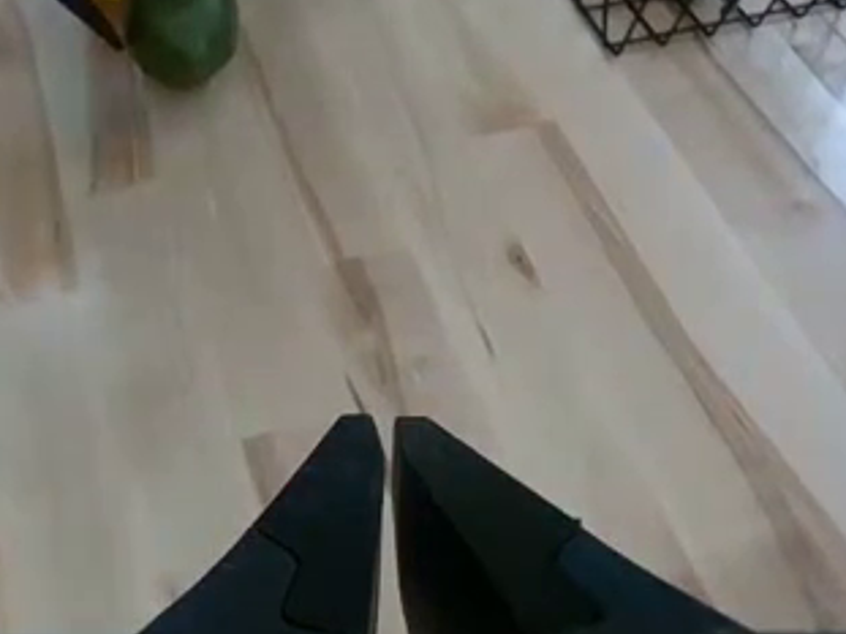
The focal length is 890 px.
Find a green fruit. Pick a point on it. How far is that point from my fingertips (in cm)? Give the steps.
Where the fingertips would meet: at (403, 464), depth ≈ 10.9 cm
Green fruit: at (180, 6), depth ≈ 37.9 cm
Ahead = object depth - fingertip depth = 37.9 - 10.9 = 27.0 cm
Right of the fingertips ≈ -6.9 cm
Down from the fingertips ≈ -15.0 cm
Total distance = √(ahead² + right² + down²) = √(27.0² + (-6.9)² + (-15.0)²) = 31.6 cm
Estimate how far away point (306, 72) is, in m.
0.42
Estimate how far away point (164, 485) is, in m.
0.31
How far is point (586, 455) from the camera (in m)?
0.31
